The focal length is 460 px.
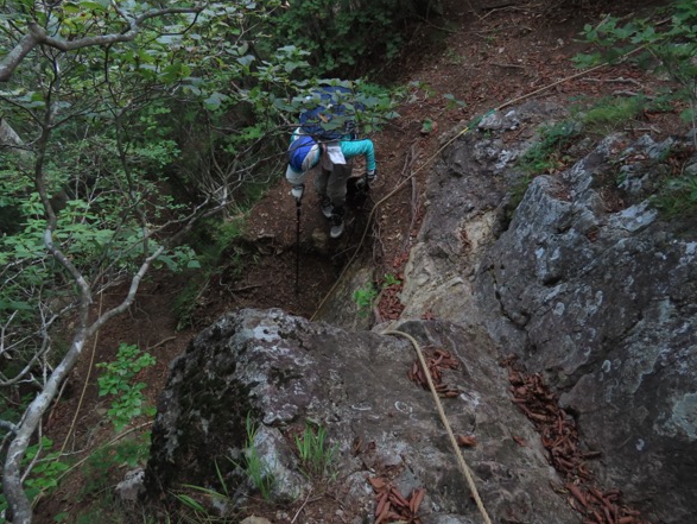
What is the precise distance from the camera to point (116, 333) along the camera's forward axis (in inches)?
315

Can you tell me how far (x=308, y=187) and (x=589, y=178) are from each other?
4.40m

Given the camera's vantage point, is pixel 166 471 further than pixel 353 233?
No

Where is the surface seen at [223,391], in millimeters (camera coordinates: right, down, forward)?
(-650, 676, 2512)

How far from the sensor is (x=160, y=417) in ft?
9.02

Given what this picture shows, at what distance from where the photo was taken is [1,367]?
7.70m

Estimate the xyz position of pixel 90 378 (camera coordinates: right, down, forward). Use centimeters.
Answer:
(-391, 175, 736)

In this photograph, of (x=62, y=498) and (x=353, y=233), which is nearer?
(x=62, y=498)

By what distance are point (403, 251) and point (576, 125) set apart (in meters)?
2.21

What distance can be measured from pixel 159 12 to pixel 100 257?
3.09 metres

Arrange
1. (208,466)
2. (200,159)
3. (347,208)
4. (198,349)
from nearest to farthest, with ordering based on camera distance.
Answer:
(208,466) → (198,349) → (347,208) → (200,159)

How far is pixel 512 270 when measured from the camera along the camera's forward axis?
12.6 feet

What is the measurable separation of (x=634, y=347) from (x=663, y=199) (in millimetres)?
1044

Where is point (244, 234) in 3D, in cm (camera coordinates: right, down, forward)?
(-159, -44, 720)

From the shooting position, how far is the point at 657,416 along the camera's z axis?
245cm

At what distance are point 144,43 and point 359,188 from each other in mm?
3573

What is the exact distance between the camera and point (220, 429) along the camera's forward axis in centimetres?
239

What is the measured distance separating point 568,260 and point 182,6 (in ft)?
10.7

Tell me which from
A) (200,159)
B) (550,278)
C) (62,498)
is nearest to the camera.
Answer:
(550,278)

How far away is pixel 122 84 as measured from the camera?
3800 mm

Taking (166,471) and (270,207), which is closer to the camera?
(166,471)

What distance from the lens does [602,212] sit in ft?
10.9

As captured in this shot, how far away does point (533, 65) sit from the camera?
624cm
